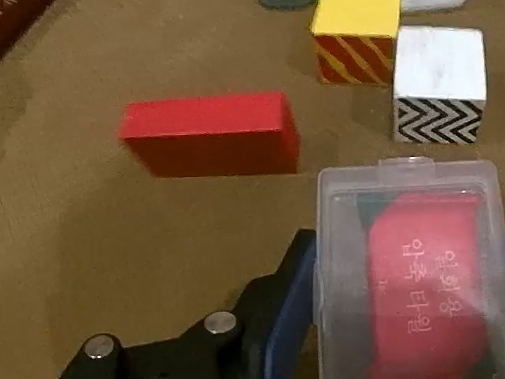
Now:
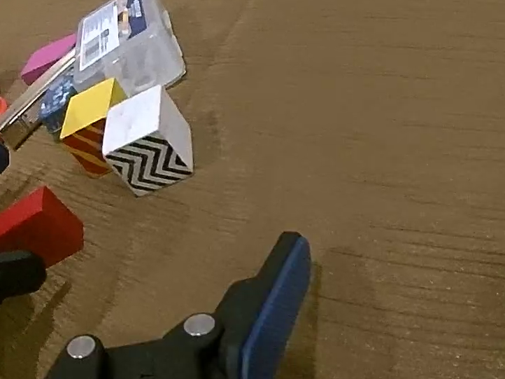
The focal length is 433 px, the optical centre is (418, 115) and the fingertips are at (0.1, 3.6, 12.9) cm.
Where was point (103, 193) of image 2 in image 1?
[335, 110]
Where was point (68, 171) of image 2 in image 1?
[283, 59]
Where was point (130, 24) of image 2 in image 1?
out of view
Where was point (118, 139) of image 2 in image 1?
[422, 85]
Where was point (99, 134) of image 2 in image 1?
[378, 56]
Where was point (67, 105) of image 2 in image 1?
out of view
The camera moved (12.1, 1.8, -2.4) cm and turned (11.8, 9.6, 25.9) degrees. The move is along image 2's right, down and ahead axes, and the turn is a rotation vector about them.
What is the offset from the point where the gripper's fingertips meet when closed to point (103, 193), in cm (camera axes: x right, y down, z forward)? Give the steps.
Same point in image 1: (335, 110)
Lens distortion: too large to triangulate
Depth by eye ~ 18.4 cm
Right of the camera ~ -16.9 cm
Down from the camera ~ 4.2 cm
From the fingertips = (right, down, depth) - fingertips = (-16.9, 4.2, 18.4) - (0.1, 3.6, 12.9) = (-17.0, 0.6, 5.5) cm
Would closing now pinch that exact spot? no
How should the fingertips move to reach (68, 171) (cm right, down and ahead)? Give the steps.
Same point in image 1: (283, 59)
Lens distortion: too large to triangulate
Depth by eye ~ 19.7 cm
Right of the camera ~ -21.3 cm
Down from the camera ~ 3.4 cm
From the fingertips = (right, down, depth) - fingertips = (-21.3, 3.4, 19.7) - (0.1, 3.6, 12.9) = (-21.4, -0.2, 6.8) cm
Would closing now pinch that exact spot? no
